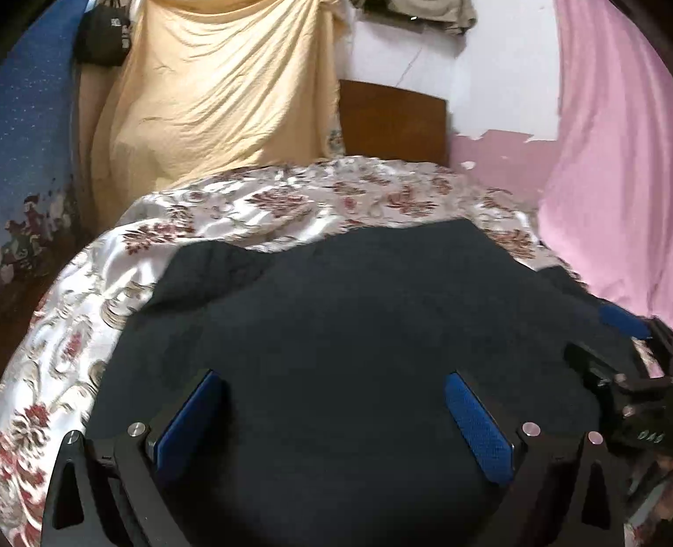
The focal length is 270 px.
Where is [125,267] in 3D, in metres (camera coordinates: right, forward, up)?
(-0.304, 0.304, 0.016)

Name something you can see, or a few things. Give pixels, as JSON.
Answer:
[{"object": "floral bedspread", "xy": [74, 305]}]

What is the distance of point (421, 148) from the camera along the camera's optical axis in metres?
1.509

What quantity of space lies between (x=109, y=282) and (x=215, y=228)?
220 millimetres

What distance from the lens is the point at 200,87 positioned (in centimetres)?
86.8

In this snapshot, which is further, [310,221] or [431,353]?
[310,221]

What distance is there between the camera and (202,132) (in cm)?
87.1

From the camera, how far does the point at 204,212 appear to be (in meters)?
0.485

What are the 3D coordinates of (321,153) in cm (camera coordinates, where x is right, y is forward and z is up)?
(-8.0, 137.7, 65.8)

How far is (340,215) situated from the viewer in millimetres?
581

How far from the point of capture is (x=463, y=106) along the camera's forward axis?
1347 mm

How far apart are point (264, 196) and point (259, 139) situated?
1.604 ft

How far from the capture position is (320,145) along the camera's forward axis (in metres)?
1.361

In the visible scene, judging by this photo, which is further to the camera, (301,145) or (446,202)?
(301,145)

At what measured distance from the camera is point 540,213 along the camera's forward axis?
2.187ft

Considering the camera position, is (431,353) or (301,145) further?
(301,145)

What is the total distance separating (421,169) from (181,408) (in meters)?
1.568

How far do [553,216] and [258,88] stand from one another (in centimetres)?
123.1
